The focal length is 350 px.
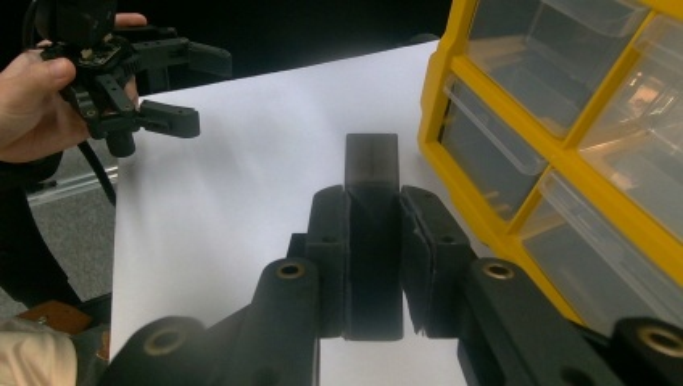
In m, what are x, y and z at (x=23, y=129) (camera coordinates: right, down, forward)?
(-0.259, -0.052, 0.284)

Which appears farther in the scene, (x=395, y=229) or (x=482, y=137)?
(x=482, y=137)

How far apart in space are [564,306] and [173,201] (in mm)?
343

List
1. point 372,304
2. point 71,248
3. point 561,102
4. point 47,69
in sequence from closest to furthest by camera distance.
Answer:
point 372,304, point 561,102, point 47,69, point 71,248

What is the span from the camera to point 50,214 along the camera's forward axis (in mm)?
1140

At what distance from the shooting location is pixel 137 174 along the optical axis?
1.185ft

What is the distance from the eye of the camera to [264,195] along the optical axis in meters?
0.347

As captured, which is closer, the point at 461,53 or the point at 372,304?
the point at 372,304

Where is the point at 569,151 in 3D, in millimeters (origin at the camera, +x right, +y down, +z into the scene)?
(139, -25, 211)

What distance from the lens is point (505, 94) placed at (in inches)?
9.93

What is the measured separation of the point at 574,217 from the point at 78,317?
561mm

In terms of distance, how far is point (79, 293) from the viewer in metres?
0.969

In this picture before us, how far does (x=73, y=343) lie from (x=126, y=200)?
171mm

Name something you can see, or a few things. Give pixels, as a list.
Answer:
- smooth dark block [371, 185]

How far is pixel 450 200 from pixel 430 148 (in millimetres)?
56

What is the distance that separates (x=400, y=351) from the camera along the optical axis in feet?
0.828

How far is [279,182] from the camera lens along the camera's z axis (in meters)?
0.359

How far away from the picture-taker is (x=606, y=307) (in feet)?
0.727
